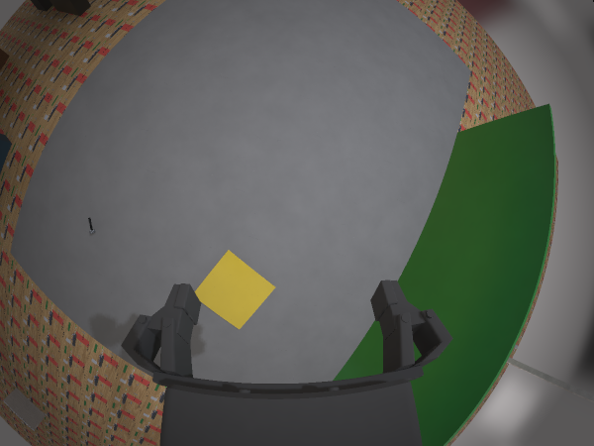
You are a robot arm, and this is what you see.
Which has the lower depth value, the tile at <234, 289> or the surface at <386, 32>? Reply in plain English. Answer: The tile at <234, 289> is in front.
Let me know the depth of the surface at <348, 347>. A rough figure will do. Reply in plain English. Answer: 41 centimetres.
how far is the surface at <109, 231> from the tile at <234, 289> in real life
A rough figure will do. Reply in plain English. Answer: They're about 24 centimetres apart.
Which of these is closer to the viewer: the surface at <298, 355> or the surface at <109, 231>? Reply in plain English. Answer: The closer one is the surface at <109, 231>.
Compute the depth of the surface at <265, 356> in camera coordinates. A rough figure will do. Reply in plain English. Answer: Estimated at 37 centimetres.
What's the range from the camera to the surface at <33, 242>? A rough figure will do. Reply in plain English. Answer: Approximately 25 centimetres.
